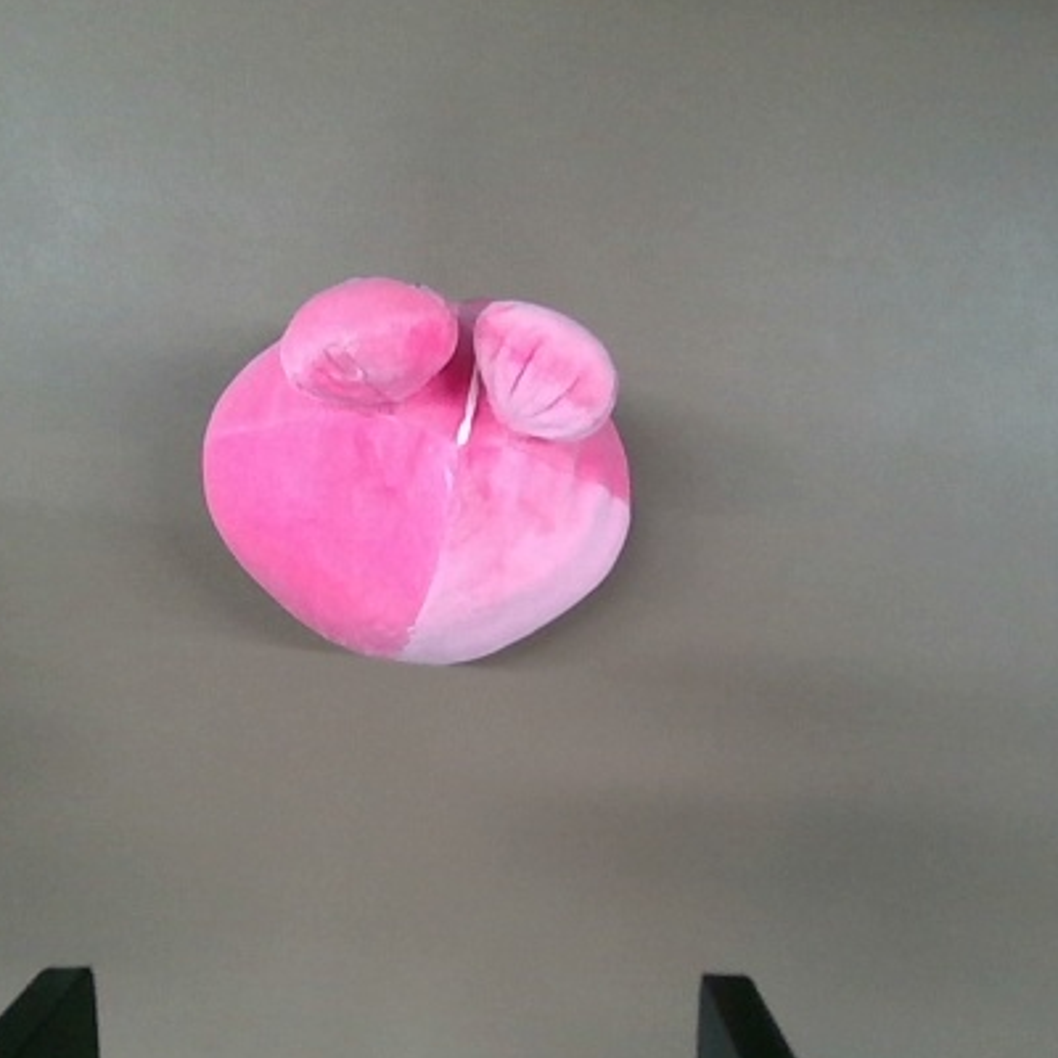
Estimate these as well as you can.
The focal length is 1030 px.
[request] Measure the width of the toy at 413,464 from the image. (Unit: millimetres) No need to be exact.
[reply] approximately 179 mm
